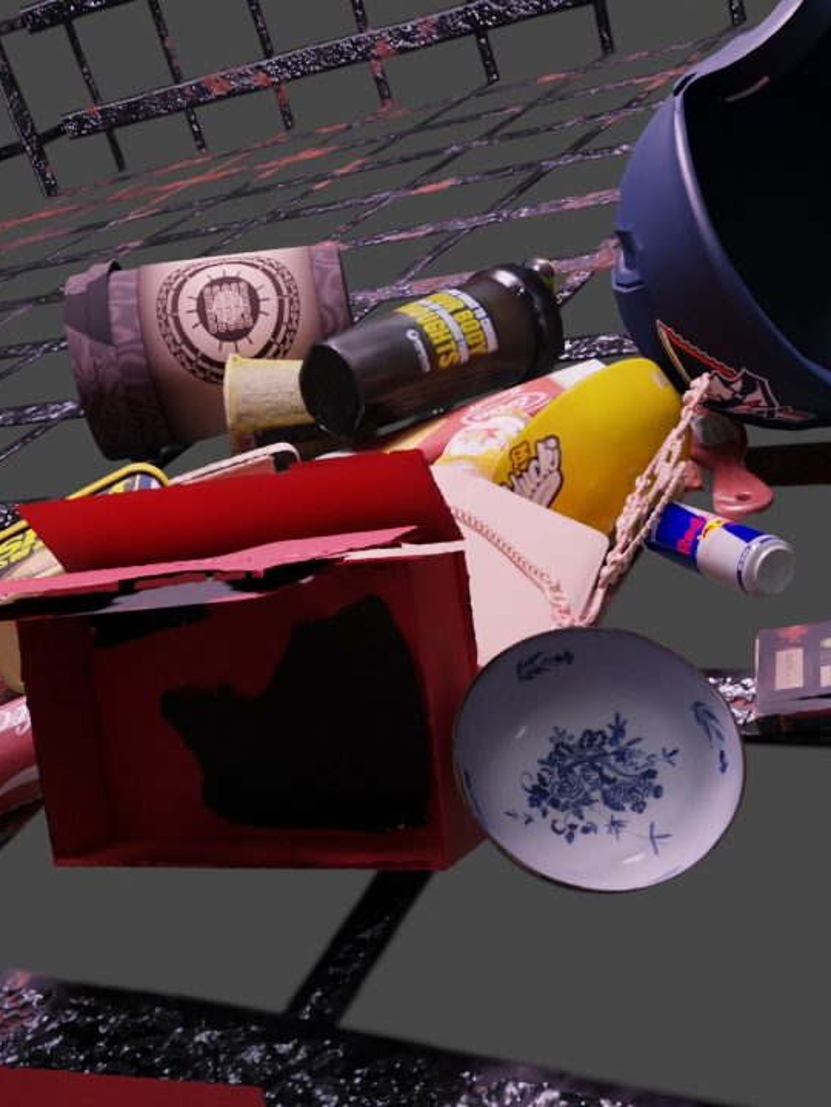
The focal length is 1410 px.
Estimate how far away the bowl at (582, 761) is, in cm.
56.9
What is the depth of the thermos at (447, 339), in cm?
104.0
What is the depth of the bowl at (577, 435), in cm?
80.5
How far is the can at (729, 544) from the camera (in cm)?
74.6
